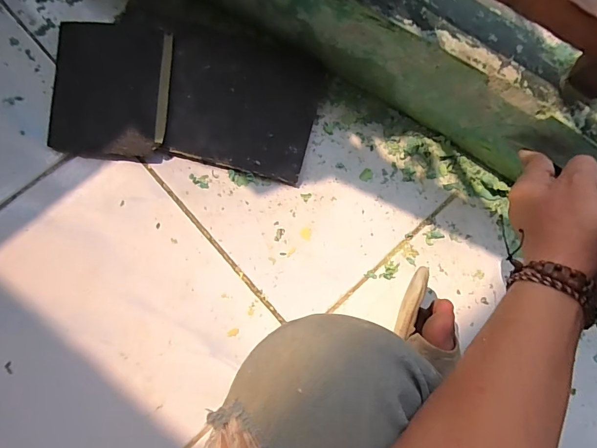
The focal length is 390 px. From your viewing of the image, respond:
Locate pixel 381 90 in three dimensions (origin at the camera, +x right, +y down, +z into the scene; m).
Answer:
(0.089, -0.143, 0.418)

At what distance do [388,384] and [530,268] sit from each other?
11.7 cm

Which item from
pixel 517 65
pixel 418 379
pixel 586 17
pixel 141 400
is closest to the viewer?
pixel 418 379

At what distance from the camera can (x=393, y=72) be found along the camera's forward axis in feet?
1.252

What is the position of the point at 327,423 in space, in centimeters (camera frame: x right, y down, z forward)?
(1.5, 10.1, 19.6)

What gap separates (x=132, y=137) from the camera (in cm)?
40.5

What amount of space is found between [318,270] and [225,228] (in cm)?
10.7

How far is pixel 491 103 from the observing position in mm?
346

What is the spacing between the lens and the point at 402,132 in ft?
1.431

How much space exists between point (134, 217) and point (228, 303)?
0.131m

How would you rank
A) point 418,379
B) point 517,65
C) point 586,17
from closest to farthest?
point 418,379
point 586,17
point 517,65

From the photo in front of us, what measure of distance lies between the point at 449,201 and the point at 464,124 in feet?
0.271

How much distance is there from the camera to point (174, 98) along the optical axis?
1.349ft

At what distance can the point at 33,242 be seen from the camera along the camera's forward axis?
0.386 m

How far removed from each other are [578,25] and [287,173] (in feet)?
0.876

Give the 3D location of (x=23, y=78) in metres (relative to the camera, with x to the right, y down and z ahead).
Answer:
(-0.298, -0.157, 0.422)

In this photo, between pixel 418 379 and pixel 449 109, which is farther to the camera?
pixel 449 109

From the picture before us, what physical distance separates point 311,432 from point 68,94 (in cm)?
41.4

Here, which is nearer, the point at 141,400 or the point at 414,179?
the point at 141,400

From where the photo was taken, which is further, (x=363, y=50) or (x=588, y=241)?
(x=363, y=50)

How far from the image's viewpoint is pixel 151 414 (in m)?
0.375

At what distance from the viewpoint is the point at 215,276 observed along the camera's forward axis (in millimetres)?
397

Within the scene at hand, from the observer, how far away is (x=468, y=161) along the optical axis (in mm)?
435
